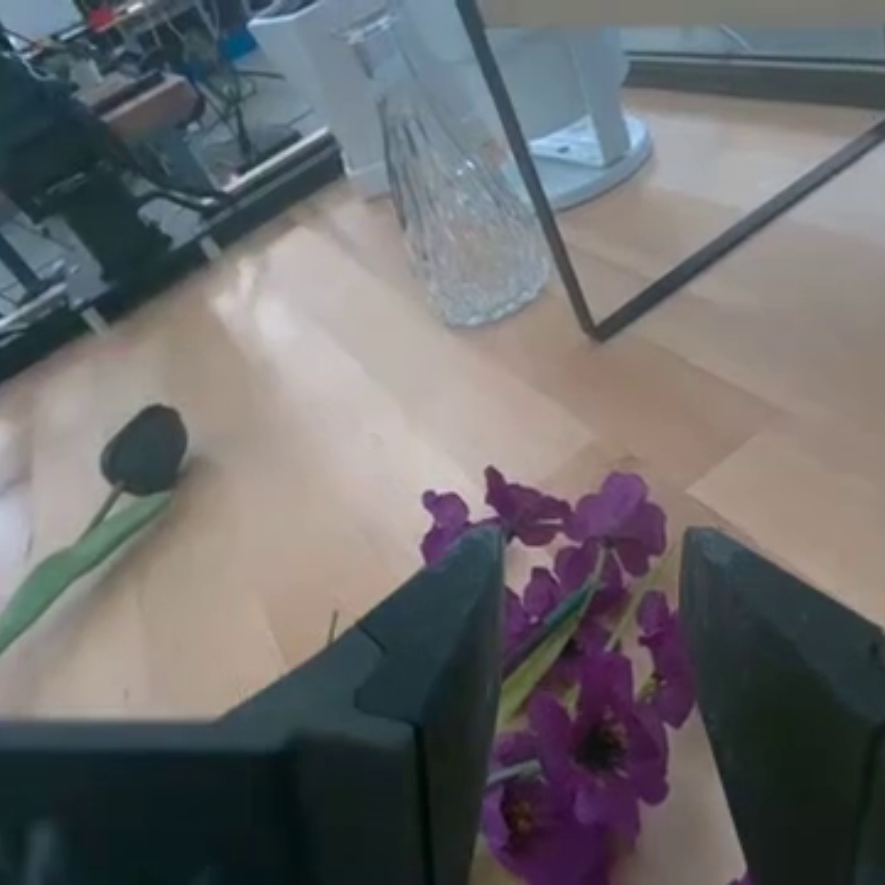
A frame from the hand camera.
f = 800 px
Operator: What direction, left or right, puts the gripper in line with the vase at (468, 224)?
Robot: left
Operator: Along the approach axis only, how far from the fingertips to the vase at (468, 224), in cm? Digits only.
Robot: 30.9
